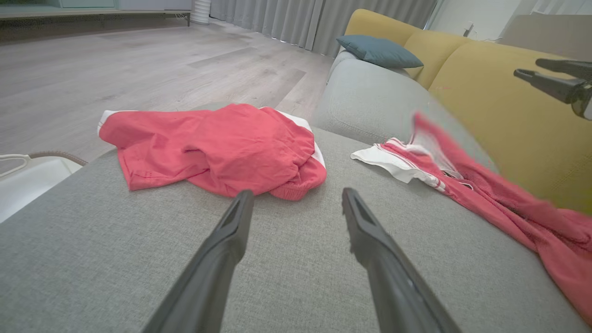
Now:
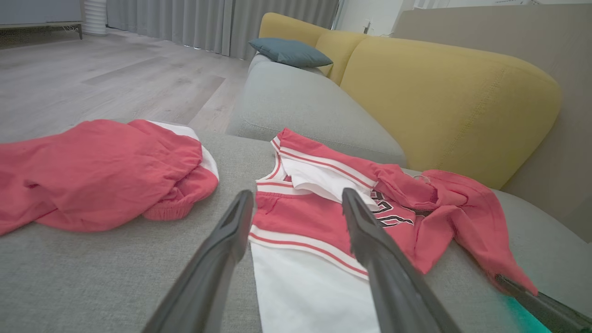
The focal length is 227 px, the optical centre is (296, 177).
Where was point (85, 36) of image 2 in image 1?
[192, 24]
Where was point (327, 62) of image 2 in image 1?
[416, 64]
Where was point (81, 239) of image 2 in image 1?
[221, 201]
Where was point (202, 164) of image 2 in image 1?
[313, 155]
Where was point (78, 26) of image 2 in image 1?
[188, 14]
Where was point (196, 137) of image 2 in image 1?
[310, 129]
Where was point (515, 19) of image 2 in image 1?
out of view
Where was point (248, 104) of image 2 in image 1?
[337, 101]
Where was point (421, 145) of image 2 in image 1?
[524, 170]
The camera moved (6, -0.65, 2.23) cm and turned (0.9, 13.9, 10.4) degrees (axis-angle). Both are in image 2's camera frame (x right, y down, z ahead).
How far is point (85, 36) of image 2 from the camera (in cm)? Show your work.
In image 1: (192, 24)
Lens distortion: too large to triangulate
Depth ~ 224.4 cm
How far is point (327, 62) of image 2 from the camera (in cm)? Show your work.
In image 1: (416, 64)
Lens distortion: small
Corrected for the turn = (416, 64) rotated by (-0.9, -13.9, -10.4) degrees = (333, 64)
Parallax in x = 333 - 327 = 6 px, too small to triangulate
Depth ~ 167.6 cm
